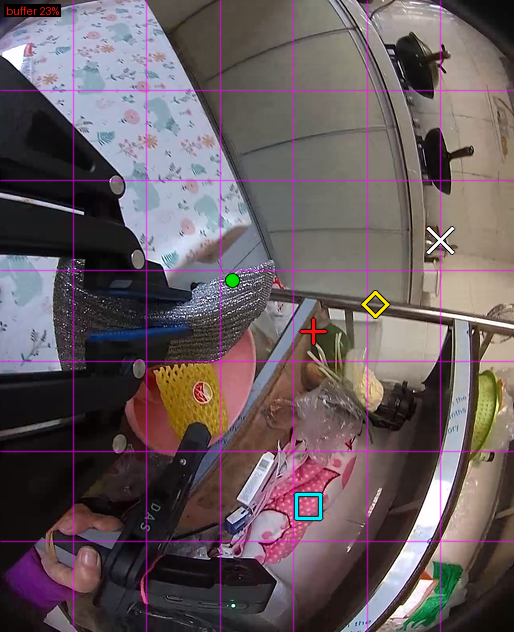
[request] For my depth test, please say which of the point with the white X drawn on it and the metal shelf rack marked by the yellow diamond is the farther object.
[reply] point with the white X drawn on it
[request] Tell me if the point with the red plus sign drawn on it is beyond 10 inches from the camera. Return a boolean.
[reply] True
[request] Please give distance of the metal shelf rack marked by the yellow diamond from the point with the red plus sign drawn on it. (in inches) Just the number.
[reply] 6.5
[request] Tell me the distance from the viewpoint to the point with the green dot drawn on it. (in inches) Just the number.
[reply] 5.1
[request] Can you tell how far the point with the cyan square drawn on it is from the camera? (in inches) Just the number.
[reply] 18.2
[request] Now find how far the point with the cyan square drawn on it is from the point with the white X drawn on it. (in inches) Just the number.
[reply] 48.3
